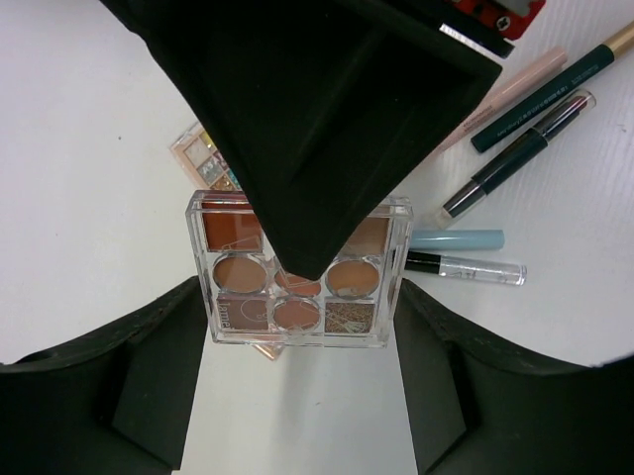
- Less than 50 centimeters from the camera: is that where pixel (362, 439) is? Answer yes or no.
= Yes
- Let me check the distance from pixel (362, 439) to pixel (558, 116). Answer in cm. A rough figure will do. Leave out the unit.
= 27
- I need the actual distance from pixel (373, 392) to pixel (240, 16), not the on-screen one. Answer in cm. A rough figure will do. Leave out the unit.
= 29
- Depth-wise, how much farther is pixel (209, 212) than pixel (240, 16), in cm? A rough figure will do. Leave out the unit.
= 5
